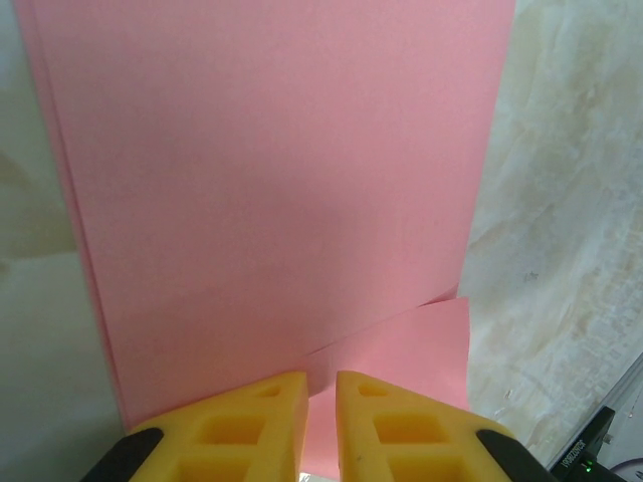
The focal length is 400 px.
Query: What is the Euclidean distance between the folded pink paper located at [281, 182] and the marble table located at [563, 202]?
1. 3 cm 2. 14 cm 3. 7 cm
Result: 2
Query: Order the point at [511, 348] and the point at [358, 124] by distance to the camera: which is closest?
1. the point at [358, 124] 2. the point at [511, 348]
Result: 1
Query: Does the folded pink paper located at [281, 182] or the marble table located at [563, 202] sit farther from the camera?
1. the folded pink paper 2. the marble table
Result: 2
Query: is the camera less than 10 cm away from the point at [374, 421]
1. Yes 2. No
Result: 1
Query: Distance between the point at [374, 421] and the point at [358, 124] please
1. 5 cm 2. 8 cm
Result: 1
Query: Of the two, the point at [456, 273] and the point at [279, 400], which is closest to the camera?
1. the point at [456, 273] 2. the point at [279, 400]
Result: 2
